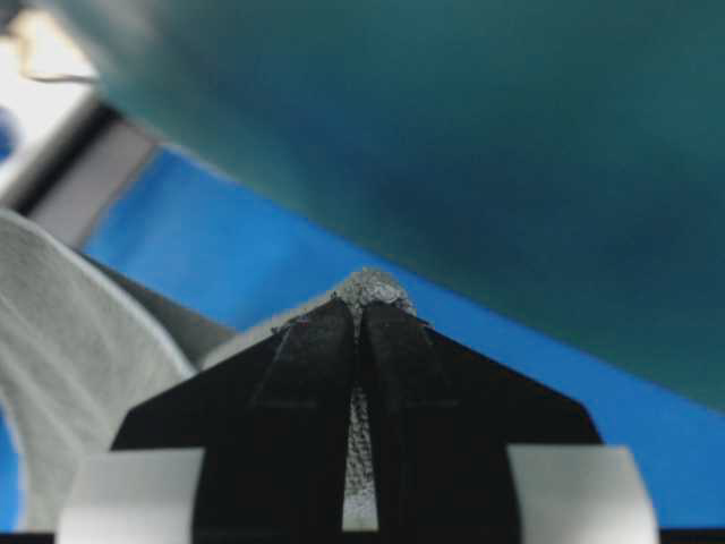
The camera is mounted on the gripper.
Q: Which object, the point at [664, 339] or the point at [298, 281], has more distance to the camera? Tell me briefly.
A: The more distant is the point at [298, 281].
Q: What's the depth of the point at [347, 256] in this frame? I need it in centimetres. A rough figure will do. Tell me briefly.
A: About 58 centimeters.
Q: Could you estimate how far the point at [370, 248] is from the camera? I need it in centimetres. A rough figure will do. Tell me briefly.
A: Close to 57 centimeters.
